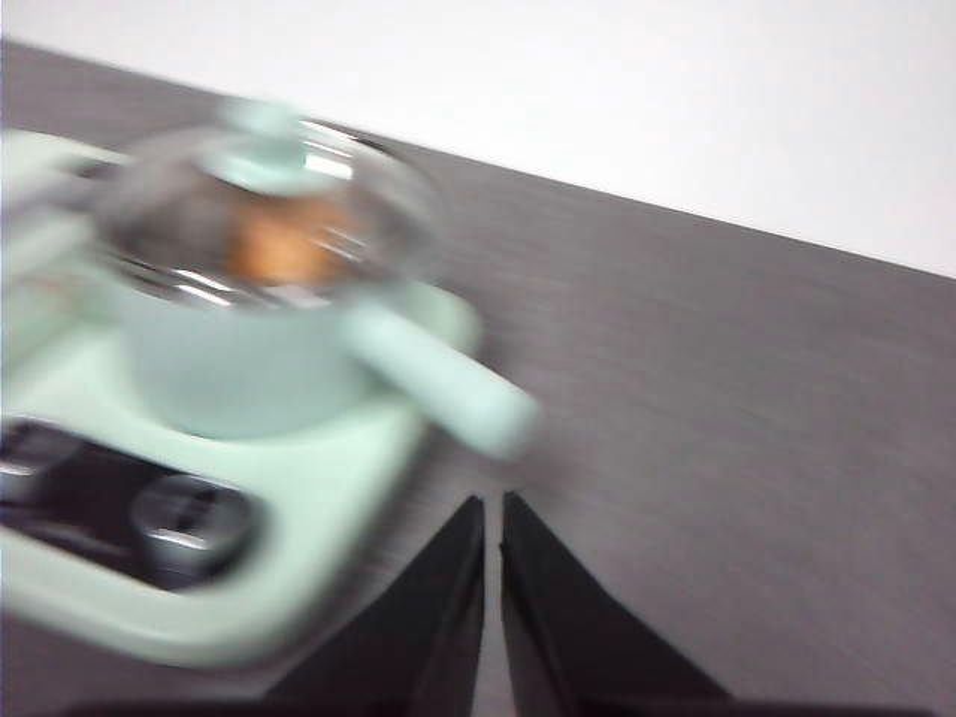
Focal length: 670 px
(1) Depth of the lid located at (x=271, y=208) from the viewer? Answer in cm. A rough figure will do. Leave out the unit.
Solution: 31
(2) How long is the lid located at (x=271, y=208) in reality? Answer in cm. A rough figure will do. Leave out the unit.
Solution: 16
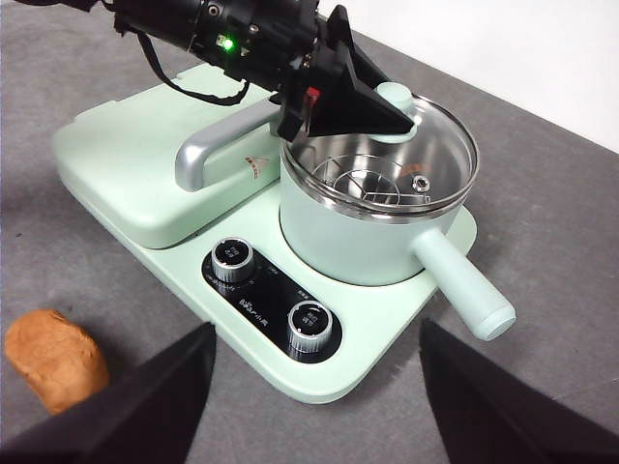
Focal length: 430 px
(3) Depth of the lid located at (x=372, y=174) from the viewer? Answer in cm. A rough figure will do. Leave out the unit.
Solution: 40
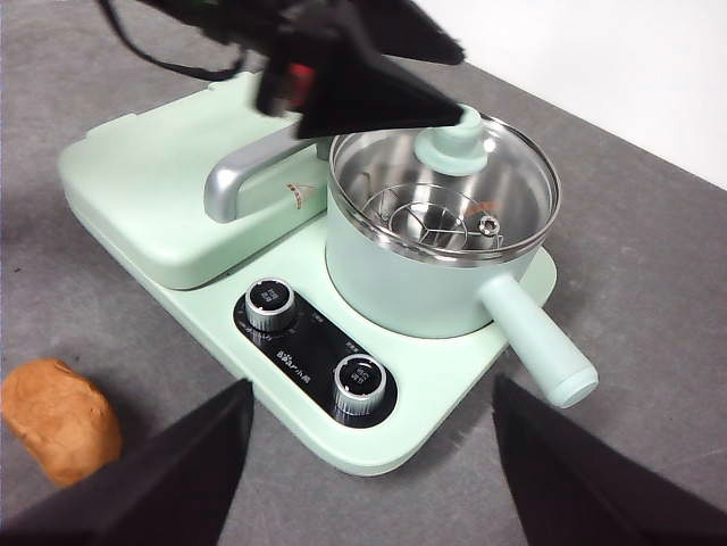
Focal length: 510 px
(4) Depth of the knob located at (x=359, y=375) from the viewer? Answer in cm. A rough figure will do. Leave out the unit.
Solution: 32
